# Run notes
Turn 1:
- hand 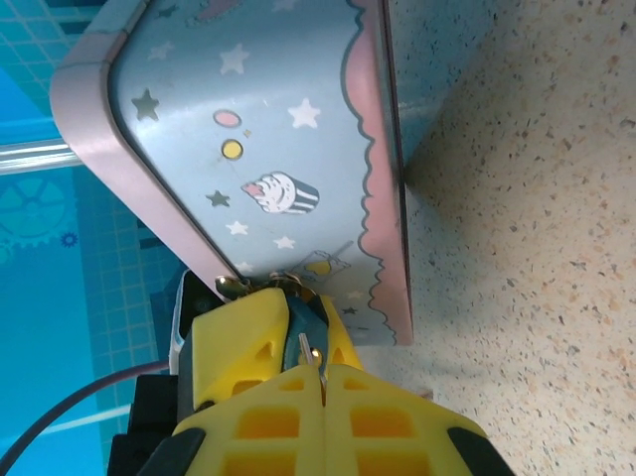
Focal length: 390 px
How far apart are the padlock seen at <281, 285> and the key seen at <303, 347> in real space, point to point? Somewhere around 2.4 centimetres.
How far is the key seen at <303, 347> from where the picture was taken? That's 11.9 centimetres.
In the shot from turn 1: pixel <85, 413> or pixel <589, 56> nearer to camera Pixel <589, 56> is nearer.
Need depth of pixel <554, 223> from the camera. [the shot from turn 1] Maybe 14.8 centimetres.
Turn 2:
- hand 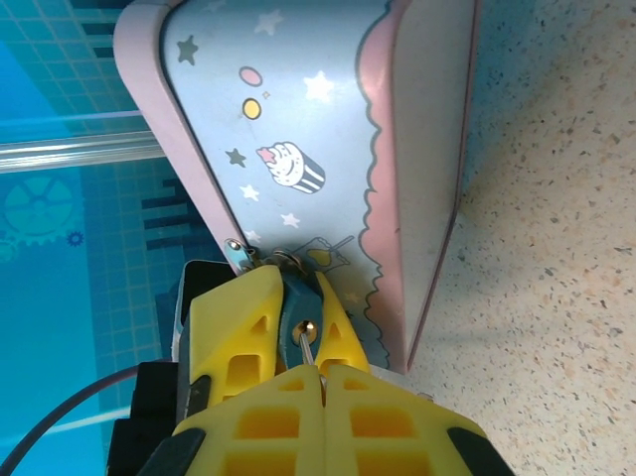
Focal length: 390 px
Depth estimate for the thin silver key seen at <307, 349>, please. Depth: 12.0 centimetres.
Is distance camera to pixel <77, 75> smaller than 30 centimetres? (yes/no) no
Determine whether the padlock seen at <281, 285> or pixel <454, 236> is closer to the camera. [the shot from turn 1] That's the padlock seen at <281, 285>.
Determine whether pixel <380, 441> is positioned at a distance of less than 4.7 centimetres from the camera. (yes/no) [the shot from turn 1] no
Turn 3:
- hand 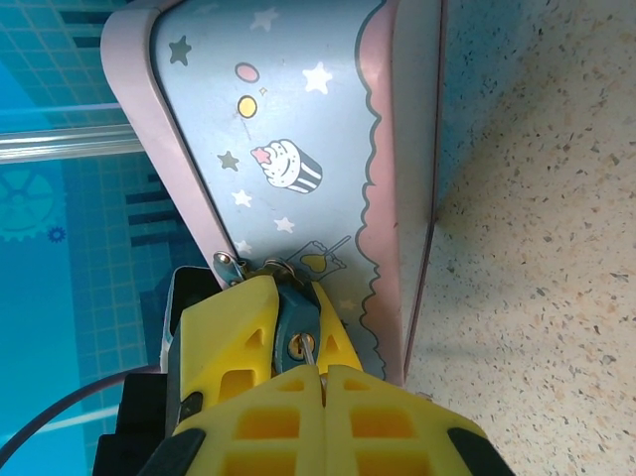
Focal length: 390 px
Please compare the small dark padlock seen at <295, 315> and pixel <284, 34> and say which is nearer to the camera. Pixel <284, 34> is nearer.
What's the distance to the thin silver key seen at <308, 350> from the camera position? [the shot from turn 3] About 11.8 centimetres from the camera.
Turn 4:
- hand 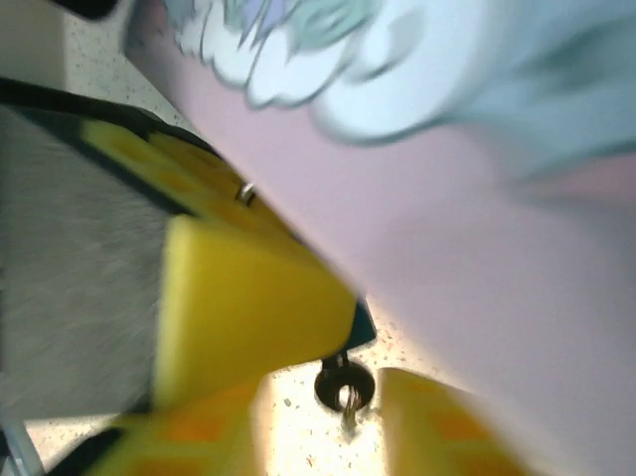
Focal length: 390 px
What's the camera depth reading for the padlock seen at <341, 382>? Approximately 8.8 centimetres.
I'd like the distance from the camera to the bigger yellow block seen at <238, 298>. The bigger yellow block seen at <238, 298> sits about 6.6 centimetres away.
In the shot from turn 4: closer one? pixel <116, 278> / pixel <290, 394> Pixel <116, 278> is in front.
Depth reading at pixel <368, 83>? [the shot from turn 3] That's 8.6 centimetres.
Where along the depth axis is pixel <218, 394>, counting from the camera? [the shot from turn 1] Its depth is about 11.4 centimetres.
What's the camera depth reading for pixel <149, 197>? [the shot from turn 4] Its depth is about 6.0 centimetres.
